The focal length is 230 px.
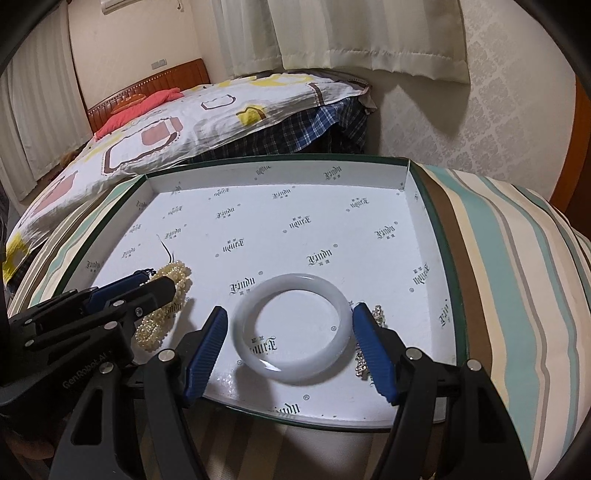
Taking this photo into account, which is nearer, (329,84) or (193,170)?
(193,170)

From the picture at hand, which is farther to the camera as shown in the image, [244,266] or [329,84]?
[329,84]

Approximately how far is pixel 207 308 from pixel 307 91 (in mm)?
706

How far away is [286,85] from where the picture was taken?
61.9cm

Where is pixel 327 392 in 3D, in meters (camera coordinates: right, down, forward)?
(0.020, 0.074, 0.102)

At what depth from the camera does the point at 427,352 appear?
106 millimetres

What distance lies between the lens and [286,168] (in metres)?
0.22

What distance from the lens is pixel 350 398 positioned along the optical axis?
0.10 meters

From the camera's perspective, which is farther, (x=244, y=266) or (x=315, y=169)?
(x=315, y=169)

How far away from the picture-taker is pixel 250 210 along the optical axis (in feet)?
0.69

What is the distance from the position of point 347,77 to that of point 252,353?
92.7cm

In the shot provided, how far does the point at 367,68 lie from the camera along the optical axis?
0.57m

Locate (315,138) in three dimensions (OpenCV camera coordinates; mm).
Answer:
(83, -352, 628)

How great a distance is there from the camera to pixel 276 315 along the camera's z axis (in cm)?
13.8

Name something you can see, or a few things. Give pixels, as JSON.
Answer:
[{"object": "white bangle", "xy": [293, 332]}, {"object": "striped cover", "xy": [517, 258]}]

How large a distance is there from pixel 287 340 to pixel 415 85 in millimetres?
789

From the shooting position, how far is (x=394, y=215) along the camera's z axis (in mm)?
182

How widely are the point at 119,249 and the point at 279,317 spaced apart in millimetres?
208
